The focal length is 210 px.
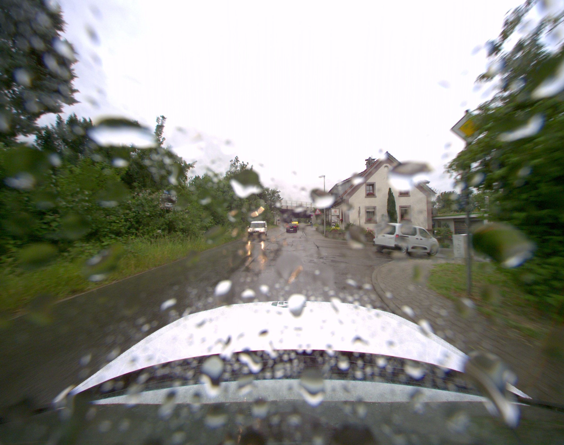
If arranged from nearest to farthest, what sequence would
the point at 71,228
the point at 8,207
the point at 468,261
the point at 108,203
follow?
1. the point at 468,261
2. the point at 8,207
3. the point at 71,228
4. the point at 108,203

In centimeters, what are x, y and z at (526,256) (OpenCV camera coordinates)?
(318, 46, 279)

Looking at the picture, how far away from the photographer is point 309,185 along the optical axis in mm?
22804

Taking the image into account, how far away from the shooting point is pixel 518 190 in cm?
273

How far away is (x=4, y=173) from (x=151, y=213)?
505 centimetres

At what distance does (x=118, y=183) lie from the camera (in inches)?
347

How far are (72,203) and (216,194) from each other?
19.7 meters

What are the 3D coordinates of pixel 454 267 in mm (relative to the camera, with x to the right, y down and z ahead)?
(5261, 1426, 6605)

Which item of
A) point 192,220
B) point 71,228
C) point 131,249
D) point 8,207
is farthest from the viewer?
point 192,220

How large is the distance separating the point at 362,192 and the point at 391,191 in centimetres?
284

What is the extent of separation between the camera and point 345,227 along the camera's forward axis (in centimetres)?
2247

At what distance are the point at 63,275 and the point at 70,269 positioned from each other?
0.21 meters

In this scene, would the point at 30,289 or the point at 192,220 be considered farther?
the point at 192,220

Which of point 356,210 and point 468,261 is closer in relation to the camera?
point 468,261

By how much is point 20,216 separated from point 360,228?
75.5 feet

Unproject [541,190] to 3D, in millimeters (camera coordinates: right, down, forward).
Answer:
(2865, -336, 2364)

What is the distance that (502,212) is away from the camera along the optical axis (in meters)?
3.19

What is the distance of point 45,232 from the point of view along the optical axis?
18.1ft

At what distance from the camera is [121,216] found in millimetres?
9370

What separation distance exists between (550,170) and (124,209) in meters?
10.9

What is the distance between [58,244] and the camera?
6044 mm

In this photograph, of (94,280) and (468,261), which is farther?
(94,280)

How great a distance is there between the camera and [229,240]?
1745 cm
